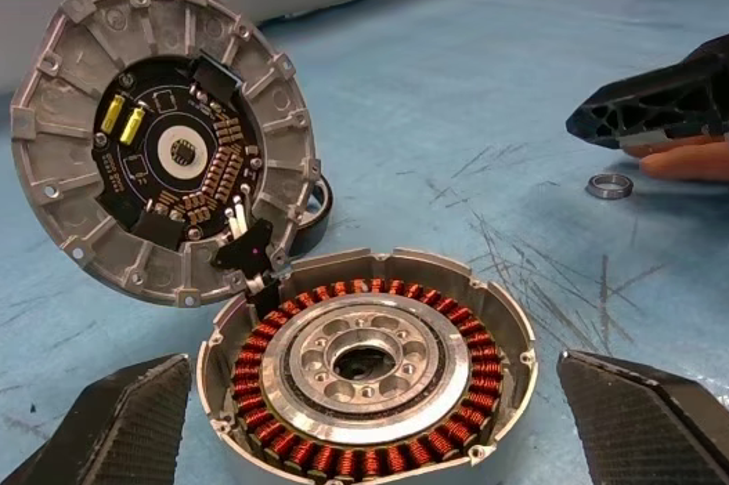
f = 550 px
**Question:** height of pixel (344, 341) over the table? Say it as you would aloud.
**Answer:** One inch

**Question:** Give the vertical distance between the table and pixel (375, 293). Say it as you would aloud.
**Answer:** One inch

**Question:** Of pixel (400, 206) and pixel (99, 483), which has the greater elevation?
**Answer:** Pixel (99, 483)

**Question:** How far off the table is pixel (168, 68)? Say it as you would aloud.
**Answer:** Four inches

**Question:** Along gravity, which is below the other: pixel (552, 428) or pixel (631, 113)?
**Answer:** Pixel (552, 428)

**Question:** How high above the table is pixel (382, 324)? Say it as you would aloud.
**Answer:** One inch

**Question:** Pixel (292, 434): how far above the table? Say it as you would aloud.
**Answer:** One inch

